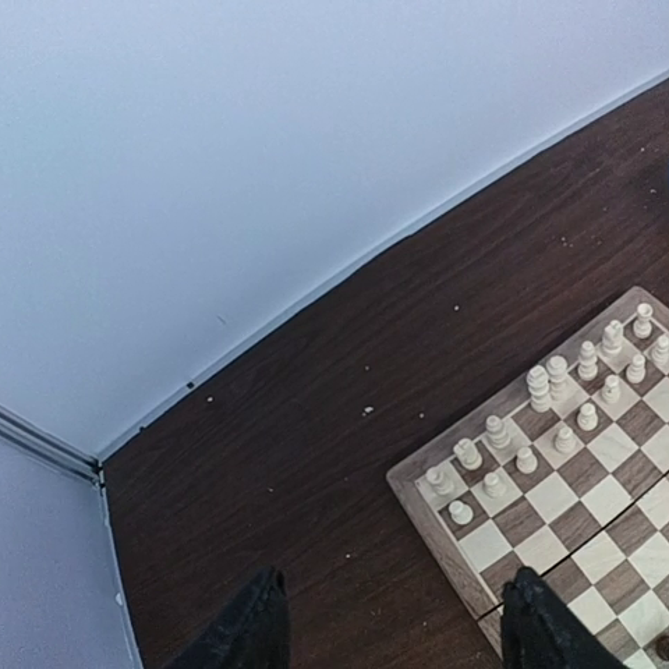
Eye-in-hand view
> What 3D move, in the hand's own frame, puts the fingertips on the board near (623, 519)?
right by 16.6 cm, down by 14.8 cm, forward by 15.8 cm
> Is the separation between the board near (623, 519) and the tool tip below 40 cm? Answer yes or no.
yes
